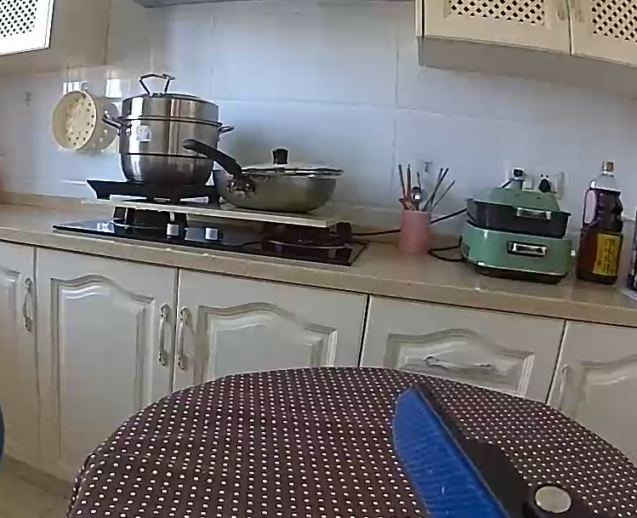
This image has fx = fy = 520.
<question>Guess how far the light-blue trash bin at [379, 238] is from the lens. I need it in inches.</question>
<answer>can't see any light-blue trash bin</answer>
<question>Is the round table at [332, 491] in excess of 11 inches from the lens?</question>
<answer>yes</answer>
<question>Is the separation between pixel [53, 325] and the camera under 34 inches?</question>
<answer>no</answer>
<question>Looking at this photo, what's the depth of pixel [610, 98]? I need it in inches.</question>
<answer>around 53.0 inches</answer>
